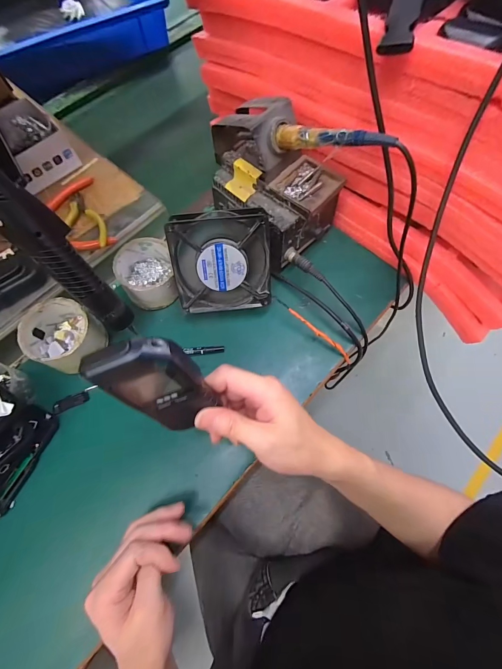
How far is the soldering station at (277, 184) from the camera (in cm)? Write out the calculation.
Opposite edges: (223, 116), (310, 245)
Real span ≈ 20.5 cm
Span in the image = √((310 − 223)² + (245 − 116)²) = 156 px
Focal length ≈ 300 px
Depth = focal length × real span ÷ span in the image = 300 × 20.5 ÷ 156 = 39.4 cm
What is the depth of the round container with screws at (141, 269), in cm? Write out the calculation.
Opposite edges: (144, 237), (144, 310)
Real span ≈ 10.1 cm
Span in the image = 310 − 237 = 73 px
Depth = focal length × real span ÷ span in the image = 300 × 10.1 ÷ 73 = 41.5 cm
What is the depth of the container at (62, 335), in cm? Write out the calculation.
Opposite edges: (22, 316), (78, 372)
Real span ≈ 10.0 cm
Span in the image = √((78 − 22)² + (372 − 316)²) = 79 px
Depth = focal length × real span ÷ span in the image = 300 × 10.0 ÷ 79 = 38.0 cm
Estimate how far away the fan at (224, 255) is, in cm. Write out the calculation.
Opposite edges: (166, 242), (270, 242)
Real span ≈ 13.4 cm
Span in the image = 270 − 166 = 104 px
Depth = focal length × real span ÷ span in the image = 300 × 13.4 ÷ 104 = 38.7 cm
